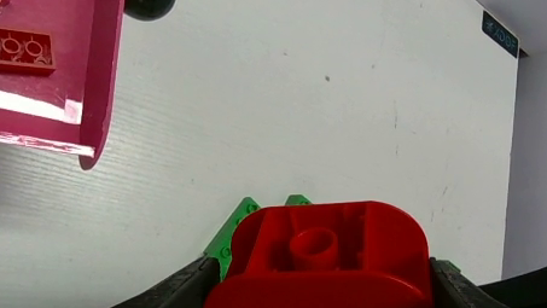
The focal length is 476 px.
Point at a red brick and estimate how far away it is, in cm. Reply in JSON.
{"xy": [318, 285], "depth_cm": 11.5}
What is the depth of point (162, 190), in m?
0.38
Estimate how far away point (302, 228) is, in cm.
13.9
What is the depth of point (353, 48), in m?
0.52
